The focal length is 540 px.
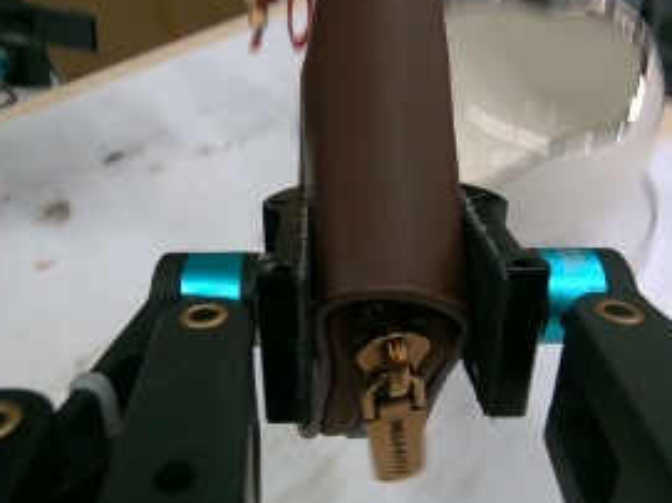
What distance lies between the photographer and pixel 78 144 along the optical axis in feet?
1.431

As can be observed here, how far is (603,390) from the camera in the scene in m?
0.065

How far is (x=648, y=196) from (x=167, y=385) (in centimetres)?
29.8

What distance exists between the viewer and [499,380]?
0.090 metres

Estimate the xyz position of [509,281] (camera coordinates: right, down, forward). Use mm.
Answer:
(27, 5, 82)

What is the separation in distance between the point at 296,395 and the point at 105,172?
0.361 meters

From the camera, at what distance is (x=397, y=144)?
101mm

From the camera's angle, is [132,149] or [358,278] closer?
[358,278]

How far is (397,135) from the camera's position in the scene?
0.102m

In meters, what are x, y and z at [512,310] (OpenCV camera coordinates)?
(0.028, 0.009, 0.084)

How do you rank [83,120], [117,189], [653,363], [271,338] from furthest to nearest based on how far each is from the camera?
[83,120], [117,189], [271,338], [653,363]

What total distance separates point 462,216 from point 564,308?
0.087 ft

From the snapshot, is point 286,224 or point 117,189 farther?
point 117,189

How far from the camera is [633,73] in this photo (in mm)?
212

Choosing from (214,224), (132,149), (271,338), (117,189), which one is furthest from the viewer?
(132,149)

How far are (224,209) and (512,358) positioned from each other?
282 mm

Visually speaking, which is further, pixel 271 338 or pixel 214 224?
pixel 214 224

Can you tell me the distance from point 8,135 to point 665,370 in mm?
530

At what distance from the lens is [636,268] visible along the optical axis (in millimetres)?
262

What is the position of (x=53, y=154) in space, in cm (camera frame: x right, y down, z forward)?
(-22.6, -7.7, 43.0)

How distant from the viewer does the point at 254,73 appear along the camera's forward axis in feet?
1.628

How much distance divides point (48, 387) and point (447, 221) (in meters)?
0.239

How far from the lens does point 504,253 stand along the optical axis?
8.7 centimetres
